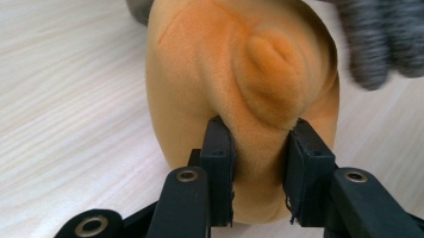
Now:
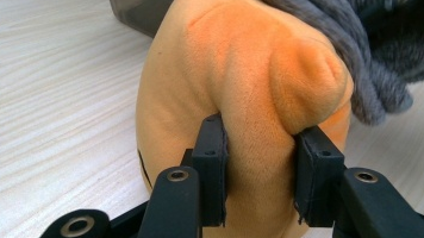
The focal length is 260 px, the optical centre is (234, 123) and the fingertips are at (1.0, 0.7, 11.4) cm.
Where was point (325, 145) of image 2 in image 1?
[326, 154]
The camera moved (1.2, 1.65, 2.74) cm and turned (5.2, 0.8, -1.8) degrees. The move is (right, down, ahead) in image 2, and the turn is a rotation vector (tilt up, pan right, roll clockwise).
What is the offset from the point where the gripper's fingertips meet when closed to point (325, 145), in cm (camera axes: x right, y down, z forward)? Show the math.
Match in image 1: (326, 154)
Lens distortion: small
With the camera's turn undone = (326, 154) rotated by (-5.2, -0.8, 1.8) degrees = (322, 181)
Disparity in y = 181 - 145 = 36 px
Pixels from centre = 181 - 123 = 58 px
Depth = (focal length * move down - pixels from centre * move ahead) / disparity = (260 * 1.65 - 58 * 2.74) / 36 = (429 - 158.92) / 36 = 270.08 / 36 = 7.5 cm
Right of the camera = (x - centre x) * depth / focal length = (325 - 234) * 7.5 / 260 = 2.6 cm
Down from the camera = (y - centre y) * depth / focal length = (145 - 123) * 7.5 / 260 = 0.6 cm
Offset = (right, down, depth) - fingertips = (2.6, 0.6, 7.5) - (1.0, 0.7, 11.4) = (1.6, -0.1, -3.9) cm
Would the fingertips close on that exact spot? maybe
